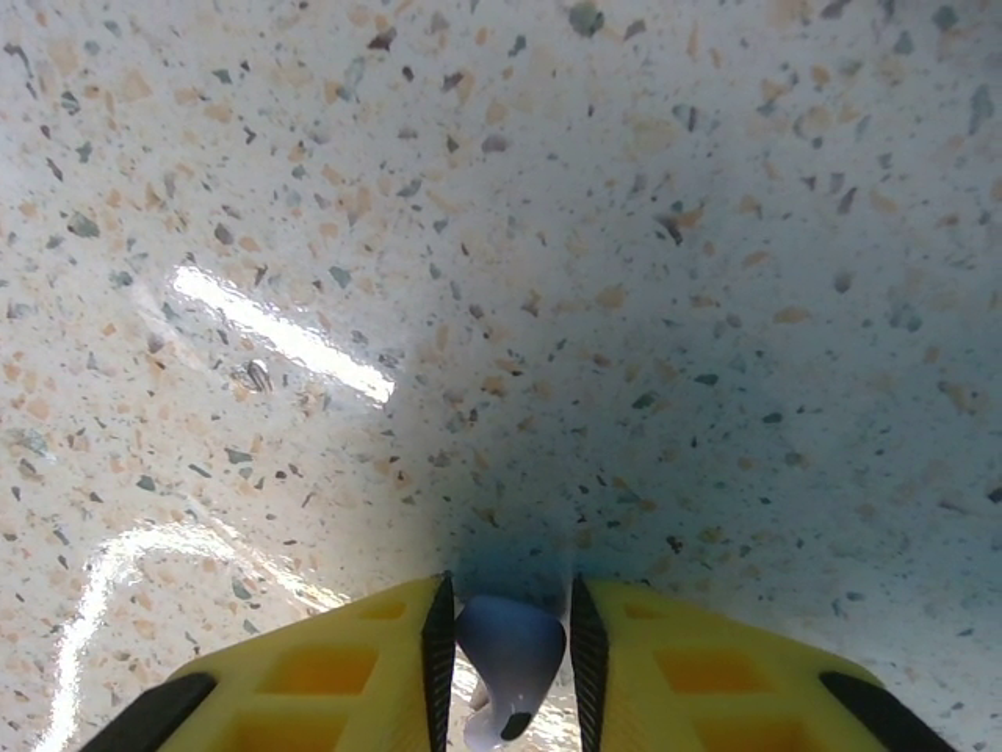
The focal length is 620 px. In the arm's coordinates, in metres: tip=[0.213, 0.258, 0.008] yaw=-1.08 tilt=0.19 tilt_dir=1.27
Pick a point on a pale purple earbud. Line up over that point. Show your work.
Pale purple earbud: at (509, 650)
Going straight down, the gripper lands at: (512, 610)
Error right in the picture ≈ 0.000 m
Error up in the picture ≈ -0.002 m
Picture right, in the arm's axes = (cos(yaw), sin(yaw)) = (cos(-1.08), sin(-1.08)) = (0.471, -0.882)
Picture up, in the arm's axes = (-sin(yaw), cos(yaw)) = (0.882, 0.471)
Move = error right × picture right + error up × picture up = 0.000 × (0.471, -0.882) + (-0.002) × (0.882, 0.471) = (-0.002, -0.001) m
Goal = tip + move = (0.213, 0.258) + (-0.002, -0.001) = (0.211, 0.257) m
Distance to move = √((-0.002)² + (-0.001)²) = 0.002 m
Lined up to begin with (within 0.02 m)? 0.002 < 0.02, so yes
